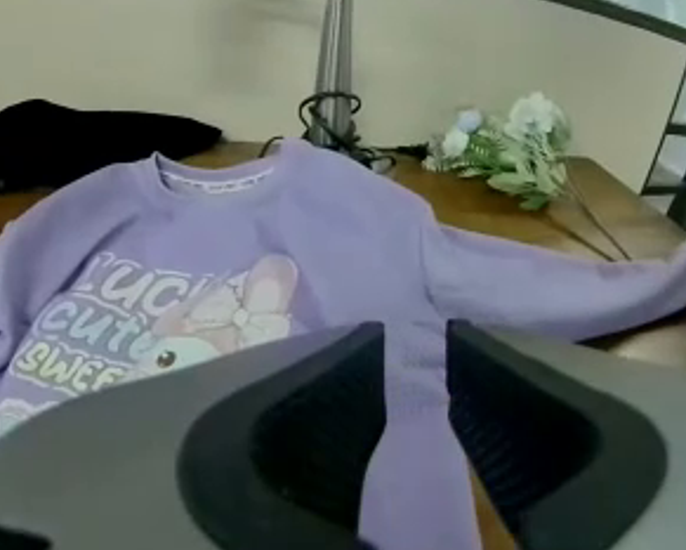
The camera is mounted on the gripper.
Tell me how far into the scene the spot at 585,293 sits, measured from the camera. I need it in cm. No need to be exact.
Answer: 26 cm.
I need to know which of the spot at 630,86 and the spot at 284,395 is farther from the camera.
Answer: The spot at 630,86.
quick q: the spot at 213,81 under 20 cm from the cam?
Answer: No.
